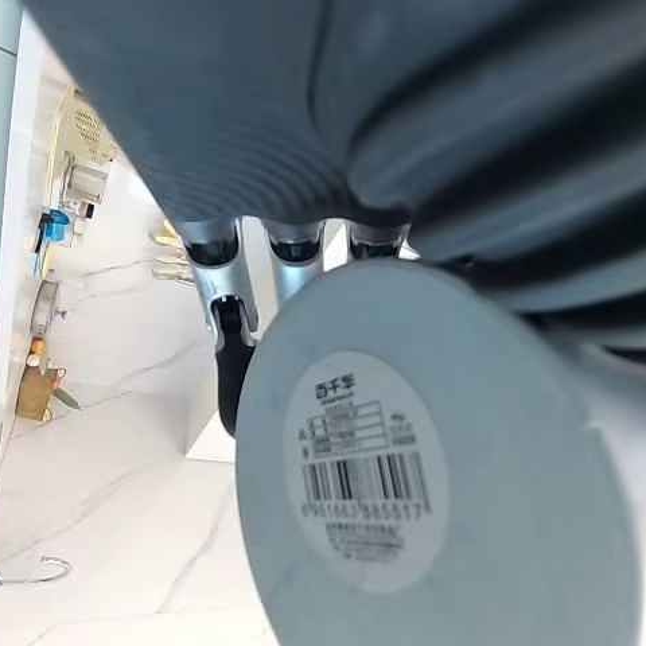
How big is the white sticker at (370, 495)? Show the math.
Real size ≈ 4.8 cm
Endpoints: (340, 351), (391, 592)
Size in pixels = √((391 - 340)² + (592 - 351)²) = 246 px
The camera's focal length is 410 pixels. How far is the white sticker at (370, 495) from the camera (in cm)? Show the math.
Distance = focal length × real size / size in pixels = 410 × 4.8 / 246 = 8.0 cm
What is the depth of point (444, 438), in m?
0.07
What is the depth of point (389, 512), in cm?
7.9
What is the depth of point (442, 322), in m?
0.07
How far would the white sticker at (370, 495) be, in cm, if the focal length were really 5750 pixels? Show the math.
Distance = focal length × real size / size in pixels = 5750 × 4.8 / 246 = 112.2 cm
